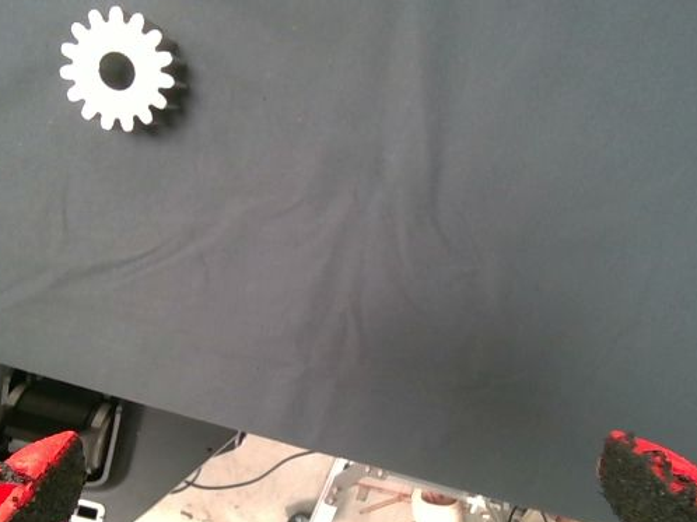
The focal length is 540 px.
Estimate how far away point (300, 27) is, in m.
0.263
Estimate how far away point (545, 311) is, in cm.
31.2
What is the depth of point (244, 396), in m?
0.315
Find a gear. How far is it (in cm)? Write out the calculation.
Position in the image: (116, 69)
Edge pixels: (117, 6), (117, 119)
Apparent size = 119 − 6 = 113 px
Real size ≈ 4.9 cm
Depth = focal length × real size ÷ apparent size = 540 × 4.9 ÷ 113 = 23.4 cm
